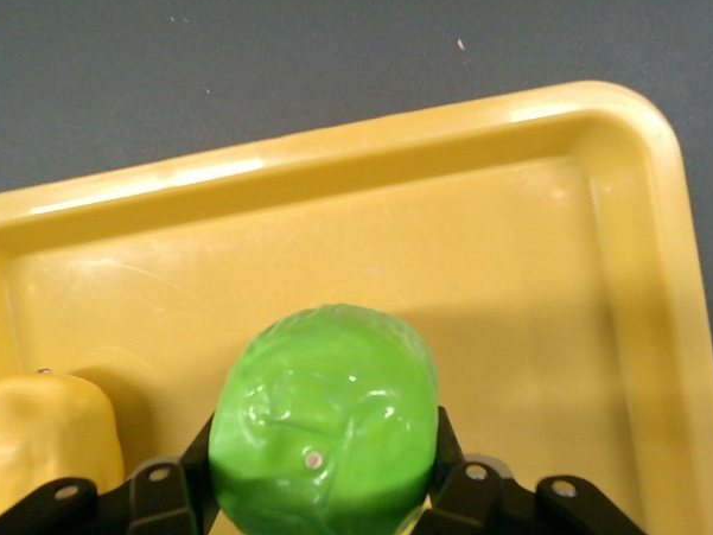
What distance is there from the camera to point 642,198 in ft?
0.624

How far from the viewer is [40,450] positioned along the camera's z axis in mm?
160

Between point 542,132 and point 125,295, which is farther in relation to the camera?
point 125,295

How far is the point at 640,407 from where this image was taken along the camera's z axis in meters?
0.206

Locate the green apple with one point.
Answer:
(324, 432)

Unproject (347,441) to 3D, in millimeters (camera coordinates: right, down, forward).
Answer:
(-3, 46, 121)

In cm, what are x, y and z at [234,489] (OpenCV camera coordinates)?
(-3.2, 5.9, 12.0)

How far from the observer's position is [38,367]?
218 mm

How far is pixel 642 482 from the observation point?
209mm

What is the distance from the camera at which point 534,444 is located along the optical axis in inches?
8.43

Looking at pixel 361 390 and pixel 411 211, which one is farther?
pixel 411 211

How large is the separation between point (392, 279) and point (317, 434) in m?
0.106

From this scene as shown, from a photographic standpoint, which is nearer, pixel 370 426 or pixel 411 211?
pixel 370 426

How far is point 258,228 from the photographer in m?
0.218

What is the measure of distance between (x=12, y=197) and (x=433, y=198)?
0.591 feet

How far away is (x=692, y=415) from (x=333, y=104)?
20.5cm

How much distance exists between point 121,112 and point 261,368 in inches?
6.45

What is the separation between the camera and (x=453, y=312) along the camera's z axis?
0.215 m
